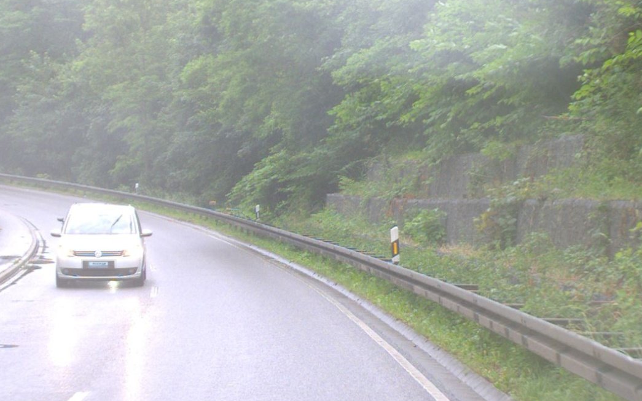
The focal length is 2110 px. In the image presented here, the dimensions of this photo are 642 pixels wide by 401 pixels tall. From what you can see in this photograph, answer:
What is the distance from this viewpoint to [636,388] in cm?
1306

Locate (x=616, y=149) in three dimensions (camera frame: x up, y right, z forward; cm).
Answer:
(69, 401, 2853)

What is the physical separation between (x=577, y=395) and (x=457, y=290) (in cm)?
905

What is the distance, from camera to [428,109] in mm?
47563

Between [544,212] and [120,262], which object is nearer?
[544,212]

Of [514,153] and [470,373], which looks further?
[514,153]

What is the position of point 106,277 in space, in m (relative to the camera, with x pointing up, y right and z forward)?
(-1.56, -4.35, 42.92)

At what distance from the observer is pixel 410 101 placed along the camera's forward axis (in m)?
51.9

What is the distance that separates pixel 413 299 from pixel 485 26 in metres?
9.00

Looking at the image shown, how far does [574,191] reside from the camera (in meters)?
28.2

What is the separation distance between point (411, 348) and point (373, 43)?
3664 centimetres

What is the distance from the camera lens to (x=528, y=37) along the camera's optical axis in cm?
3559

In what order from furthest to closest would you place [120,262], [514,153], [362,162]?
[362,162], [120,262], [514,153]

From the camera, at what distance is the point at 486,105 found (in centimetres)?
3990

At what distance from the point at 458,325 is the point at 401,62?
3022 cm

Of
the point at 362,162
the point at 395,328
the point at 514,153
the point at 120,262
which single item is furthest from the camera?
the point at 362,162

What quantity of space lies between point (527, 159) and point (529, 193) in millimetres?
2902

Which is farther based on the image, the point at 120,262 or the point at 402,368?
the point at 120,262

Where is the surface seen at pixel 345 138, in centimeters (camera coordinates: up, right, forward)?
(190, 76, 6518)

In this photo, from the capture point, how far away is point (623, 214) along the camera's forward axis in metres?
23.2

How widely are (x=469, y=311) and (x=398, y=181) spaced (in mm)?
30966

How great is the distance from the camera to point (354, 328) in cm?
2936

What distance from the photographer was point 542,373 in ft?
60.8
